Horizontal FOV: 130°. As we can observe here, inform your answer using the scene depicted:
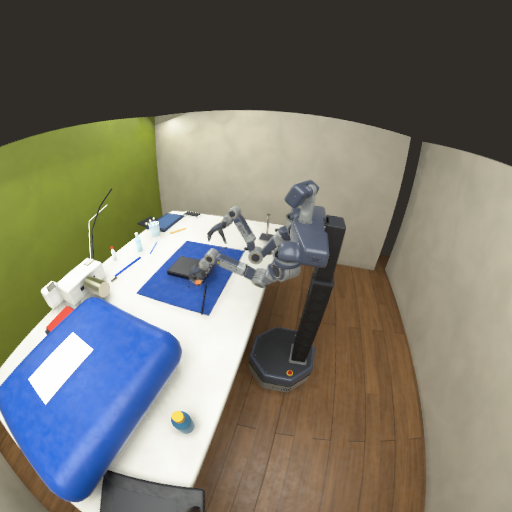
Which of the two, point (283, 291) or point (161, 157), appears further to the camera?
point (161, 157)

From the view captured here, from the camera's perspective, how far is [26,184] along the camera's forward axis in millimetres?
1134

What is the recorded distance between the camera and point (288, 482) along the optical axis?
934mm

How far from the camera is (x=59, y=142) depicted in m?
1.347

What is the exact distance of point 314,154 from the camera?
2446 mm

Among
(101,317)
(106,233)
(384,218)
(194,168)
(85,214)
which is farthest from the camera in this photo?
(194,168)

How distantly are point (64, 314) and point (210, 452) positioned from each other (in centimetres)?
132.0

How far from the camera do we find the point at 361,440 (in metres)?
1.154

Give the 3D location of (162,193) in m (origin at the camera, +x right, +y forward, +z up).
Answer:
(-1.466, 3.232, 0.980)

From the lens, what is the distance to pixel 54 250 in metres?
1.590

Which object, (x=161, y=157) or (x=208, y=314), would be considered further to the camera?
(x=161, y=157)

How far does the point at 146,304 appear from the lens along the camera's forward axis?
1309 millimetres

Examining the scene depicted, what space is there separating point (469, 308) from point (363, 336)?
1134 mm

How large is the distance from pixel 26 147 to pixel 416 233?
160.52 inches

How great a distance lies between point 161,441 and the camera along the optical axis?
64.5 cm

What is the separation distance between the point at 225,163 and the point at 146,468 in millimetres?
3040

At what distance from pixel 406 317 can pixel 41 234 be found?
12.753ft

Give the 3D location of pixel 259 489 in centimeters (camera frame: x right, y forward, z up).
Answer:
(2.3, 89.2, -151.0)

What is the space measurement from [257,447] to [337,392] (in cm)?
78.6

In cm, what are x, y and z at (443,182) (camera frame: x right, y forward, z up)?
(189.2, 163.1, 74.2)

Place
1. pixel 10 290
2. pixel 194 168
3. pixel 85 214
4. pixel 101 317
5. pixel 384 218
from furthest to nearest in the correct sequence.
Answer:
pixel 194 168, pixel 384 218, pixel 85 214, pixel 10 290, pixel 101 317

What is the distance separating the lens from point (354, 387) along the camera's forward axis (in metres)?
1.564

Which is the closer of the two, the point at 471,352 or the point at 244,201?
the point at 471,352
